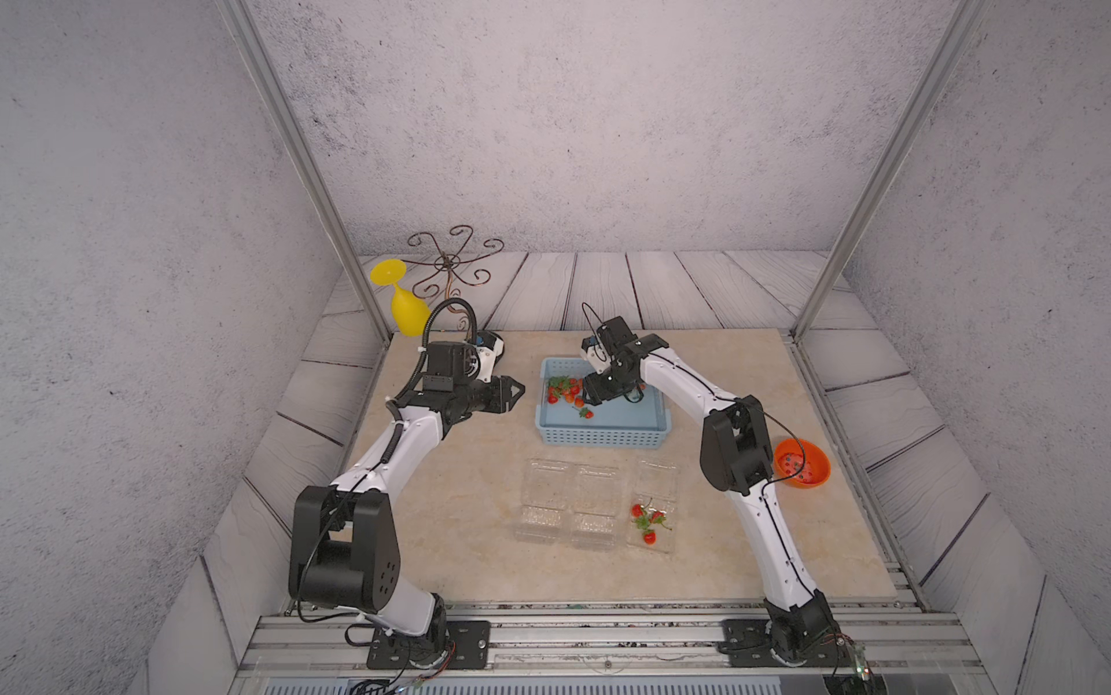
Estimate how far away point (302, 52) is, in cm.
76.7
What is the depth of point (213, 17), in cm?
68.4
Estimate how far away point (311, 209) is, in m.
0.94
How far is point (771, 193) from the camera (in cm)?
96.9
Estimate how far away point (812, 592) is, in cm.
65.5
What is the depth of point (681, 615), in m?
0.80
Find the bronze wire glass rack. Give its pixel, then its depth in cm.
(449, 263), 93.9 cm
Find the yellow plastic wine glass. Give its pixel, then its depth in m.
(406, 308), 0.954 m
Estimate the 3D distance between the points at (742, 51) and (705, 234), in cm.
36.5
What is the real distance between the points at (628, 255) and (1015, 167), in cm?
67.9
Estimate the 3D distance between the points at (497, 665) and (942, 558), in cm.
82.1
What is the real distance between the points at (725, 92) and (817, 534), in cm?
87.3
